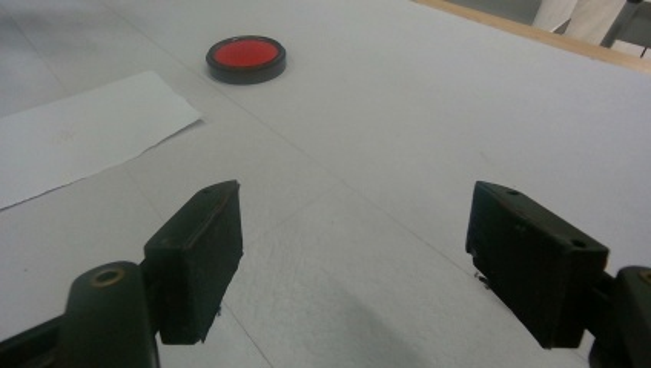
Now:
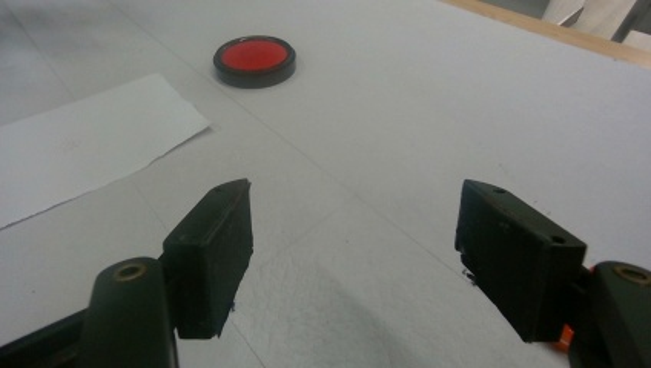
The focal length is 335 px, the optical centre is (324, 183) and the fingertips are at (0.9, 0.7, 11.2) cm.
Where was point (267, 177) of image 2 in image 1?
[257, 164]
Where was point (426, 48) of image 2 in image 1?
[415, 49]
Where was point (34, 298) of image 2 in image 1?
[26, 276]
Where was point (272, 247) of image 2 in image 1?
[259, 228]
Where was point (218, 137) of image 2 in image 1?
[210, 128]
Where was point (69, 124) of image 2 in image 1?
[65, 117]
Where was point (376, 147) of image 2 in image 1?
[366, 139]
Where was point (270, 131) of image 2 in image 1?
[261, 123]
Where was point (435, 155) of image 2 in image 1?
[426, 149]
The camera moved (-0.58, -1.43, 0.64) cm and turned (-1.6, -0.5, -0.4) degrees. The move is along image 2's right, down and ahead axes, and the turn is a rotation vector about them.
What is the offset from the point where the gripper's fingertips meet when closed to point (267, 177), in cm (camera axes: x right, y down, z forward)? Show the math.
In image 1: (257, 164)
Lens distortion: small
Corrected for the turn = (257, 164) rotated by (1.6, 0.5, 0.4) degrees = (260, 154)
Disparity in y = 154 - 177 = -23 px
Pixels from centre = 154 - 183 = -29 px
Depth = (focal length * move down - pixels from centre * move ahead) / disparity = (335 * (-1.43) - (-29) * 0.64) / (-23) = (-479.05 - (-18.56)) / (-23) = -460.49 / (-23) = 20.0 cm
Right of the camera = (x - centre x) * depth / focal length = (267 - 324) * 20.0 / 335 = -3.4 cm
Down from the camera = (y - centre y) * depth / focal length = (177 - 183) * 20.0 / 335 = -0.4 cm
From the fingertips = (right, down, depth) - fingertips = (-3.4, -0.4, 20.0) - (0.9, 0.7, 11.2) = (-4.3, -1.1, 8.8) cm
If I closed now, would that point be between the fingertips? no
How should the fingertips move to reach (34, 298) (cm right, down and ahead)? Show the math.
In image 1: (26, 276)
Lens distortion: small
Corrected for the turn = (26, 276) rotated by (1.6, 0.5, 0.4) degrees = (33, 263)
Disparity in y = 263 - 298 = -35 px
Pixels from centre = 263 - 183 = 80 px
Depth = (focal length * move down - pixels from centre * move ahead) / disparity = (335 * (-1.43) - 80 * 0.64) / (-35) = (-479.05 - 51.2) / (-35) = -530.25 / (-35) = 15.2 cm
Right of the camera = (x - centre x) * depth / focal length = (34 - 324) * 15.2 / 335 = -13.2 cm
Down from the camera = (y - centre y) * depth / focal length = (298 - 183) * 15.2 / 335 = 5.2 cm
From the fingertips = (right, down, depth) - fingertips = (-13.2, 5.2, 15.2) - (0.9, 0.7, 11.2) = (-14.1, 4.5, 4.0) cm
If I closed now, would that point be between the fingertips? no
